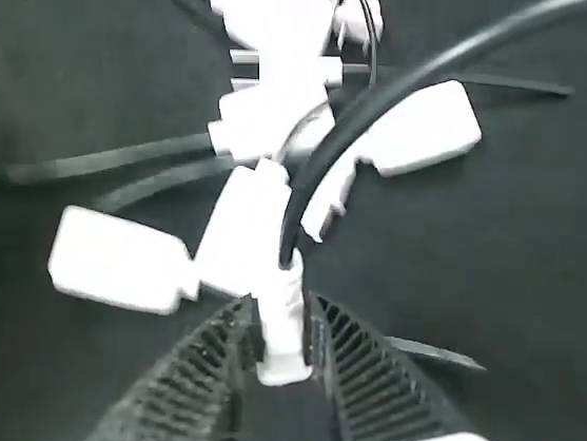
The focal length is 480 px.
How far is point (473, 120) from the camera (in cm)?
23.1
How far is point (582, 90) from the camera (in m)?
0.259
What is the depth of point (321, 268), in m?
0.228
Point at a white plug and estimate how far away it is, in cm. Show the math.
Pixel: (108, 260)
Edge pixels: (115, 305), (137, 224)
Size in pixels = √((137 − 115)² + (305 − 224)²) = 84 px
Actual size ≈ 3.4 cm
Distance from the camera = focal length × actual size / size in pixels = 480 × 3.4 / 84 = 19.4 cm
